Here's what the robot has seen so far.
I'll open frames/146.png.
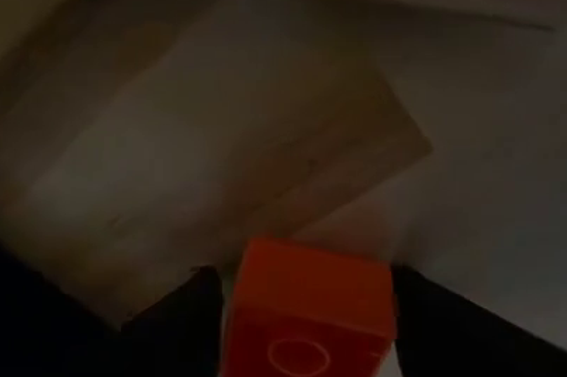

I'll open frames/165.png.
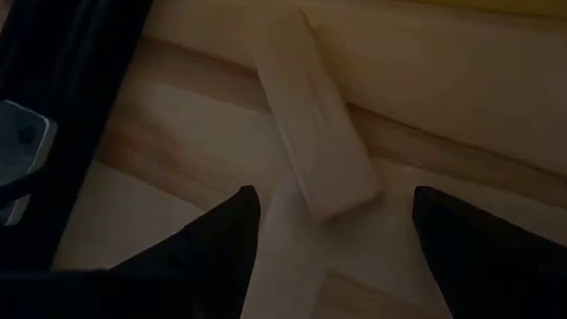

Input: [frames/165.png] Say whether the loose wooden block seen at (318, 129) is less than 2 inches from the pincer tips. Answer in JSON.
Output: {"answer": true}
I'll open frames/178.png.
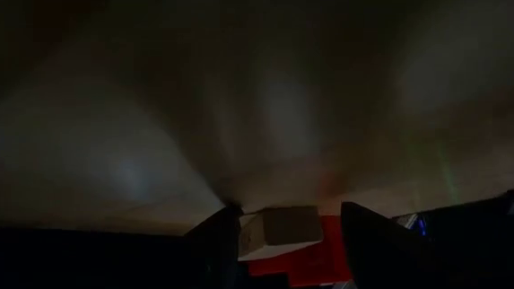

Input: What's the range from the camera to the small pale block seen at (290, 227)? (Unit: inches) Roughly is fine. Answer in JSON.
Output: {"answer_in": 5}
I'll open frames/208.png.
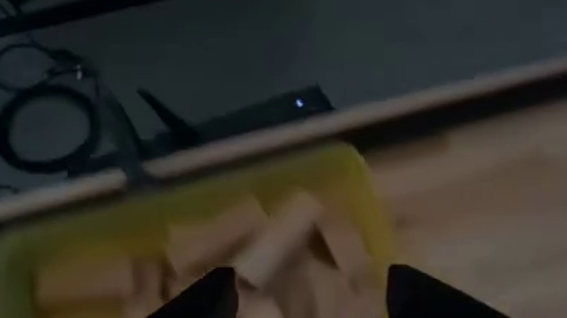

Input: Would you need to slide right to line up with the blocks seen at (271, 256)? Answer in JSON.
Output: {"answer": false}
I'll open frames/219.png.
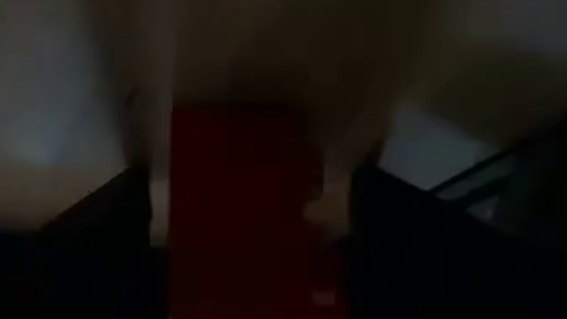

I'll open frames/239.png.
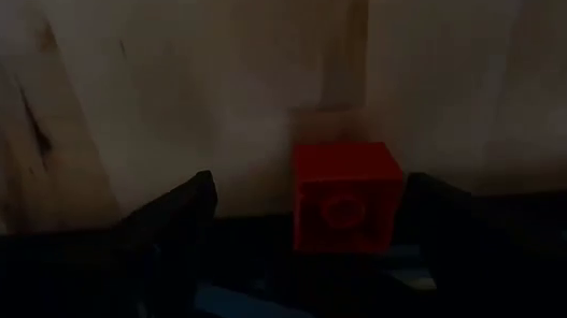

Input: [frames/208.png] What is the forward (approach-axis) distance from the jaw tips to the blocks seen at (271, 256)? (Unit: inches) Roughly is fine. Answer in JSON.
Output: {"answer_in": 7}
